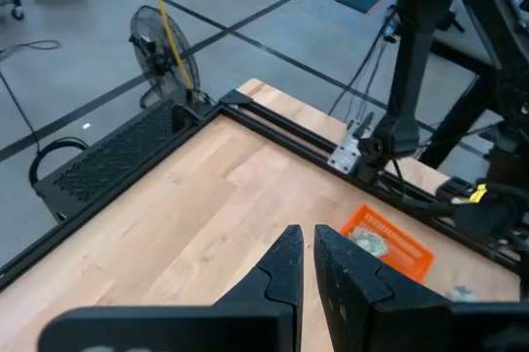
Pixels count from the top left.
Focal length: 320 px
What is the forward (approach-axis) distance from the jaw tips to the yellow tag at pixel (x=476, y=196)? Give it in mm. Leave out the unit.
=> 323
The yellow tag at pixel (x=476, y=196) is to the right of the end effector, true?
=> yes
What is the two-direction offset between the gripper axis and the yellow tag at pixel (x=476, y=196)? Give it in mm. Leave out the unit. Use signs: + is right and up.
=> (278, -122)
